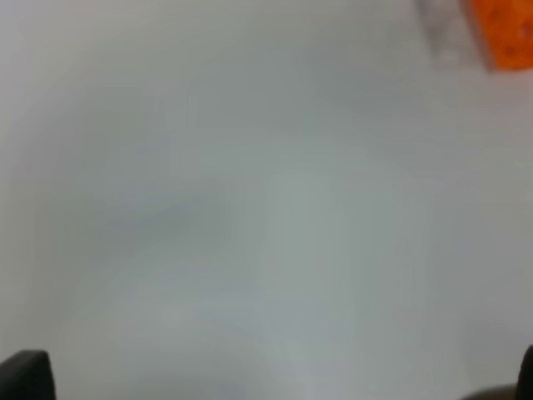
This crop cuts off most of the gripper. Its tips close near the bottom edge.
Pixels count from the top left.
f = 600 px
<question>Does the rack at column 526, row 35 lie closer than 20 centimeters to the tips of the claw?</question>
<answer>no</answer>
